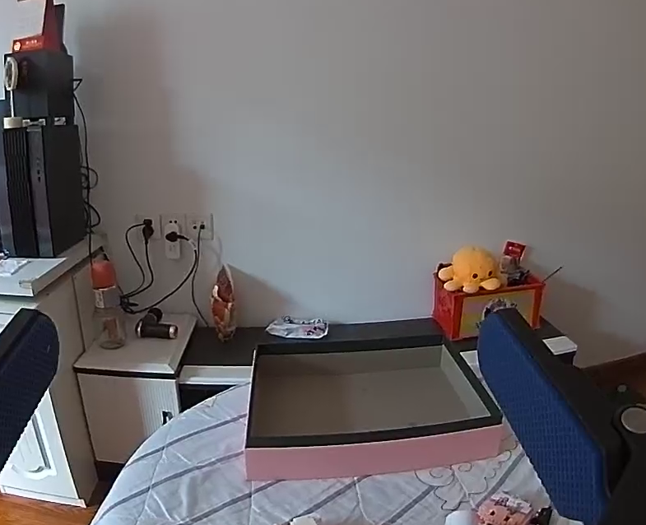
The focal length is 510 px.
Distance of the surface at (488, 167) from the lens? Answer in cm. The surface at (488, 167) sits about 164.4 cm away.
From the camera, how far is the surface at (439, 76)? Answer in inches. The depth is 61.2 in.
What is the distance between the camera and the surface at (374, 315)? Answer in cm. Somewhere near 173.5 cm.
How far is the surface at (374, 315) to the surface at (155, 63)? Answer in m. They're about 1.112 m apart.
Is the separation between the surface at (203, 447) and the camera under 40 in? Yep
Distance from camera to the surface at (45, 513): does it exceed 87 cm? Yep
